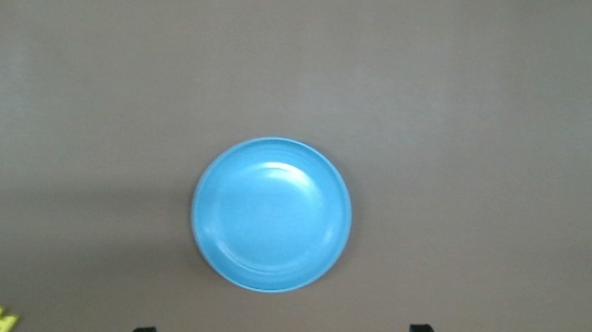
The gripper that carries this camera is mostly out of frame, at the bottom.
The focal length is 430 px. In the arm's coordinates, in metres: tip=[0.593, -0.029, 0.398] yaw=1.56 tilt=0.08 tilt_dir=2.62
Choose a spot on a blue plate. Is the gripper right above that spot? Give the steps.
Blue plate: at (272, 208)
Where the gripper would land: (289, 208)
Gap right in the image ≈ -0.023 m
Gap up in the image ≈ 0.001 m
Image right, in the arm's axes = (cos(yaw), sin(yaw)) = (cos(1.56), sin(1.56)) = (0.011, 1.000)
Image up, in the arm's axes = (-sin(yaw), cos(yaw)) = (-1.000, 0.011)
Move = gap right × image right + gap up × image up = -0.023 × (0.011, 1.000) + 0.001 × (-1.000, 0.011) = (-0.001, -0.023) m
Goal = tip + move = (0.593, -0.029) + (-0.001, -0.023) = (0.592, -0.052) m
Length of the move = √((-0.001)² + (-0.023)²) = 0.023 m
Lined up (within 0.02 m)? 0.023 ≥ 0.02, so no
